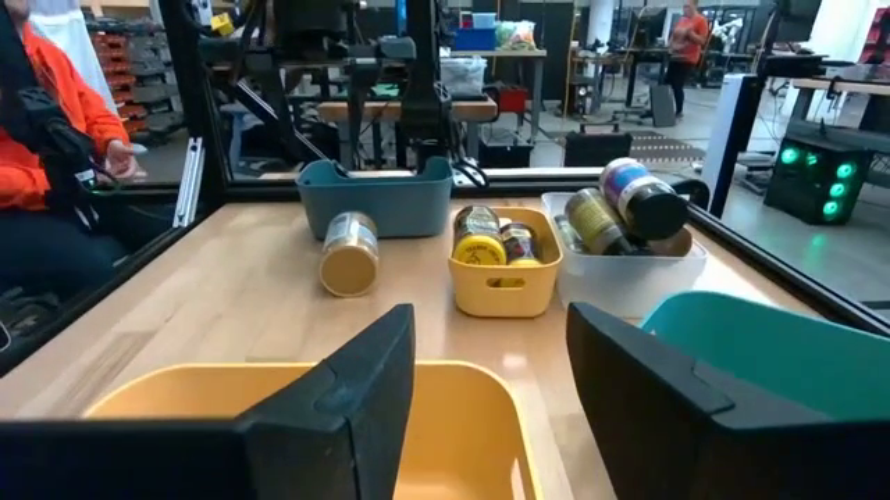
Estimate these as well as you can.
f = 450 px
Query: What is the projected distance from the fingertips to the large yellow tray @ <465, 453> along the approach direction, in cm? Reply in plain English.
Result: Moving straight along its axis, the tool tip reaches the level of the large yellow tray @ <465, 453> after 10.8 cm.
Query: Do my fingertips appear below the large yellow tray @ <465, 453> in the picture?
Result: No.
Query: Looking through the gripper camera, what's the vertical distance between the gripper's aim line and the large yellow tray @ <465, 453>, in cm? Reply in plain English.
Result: Measured in the wrist cam image, the large yellow tray @ <465, 453>'s vertical distance from the end effector's aim line is 14.7 cm down.
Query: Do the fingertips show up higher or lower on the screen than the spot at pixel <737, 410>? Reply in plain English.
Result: The fingertips are higher in the picture.
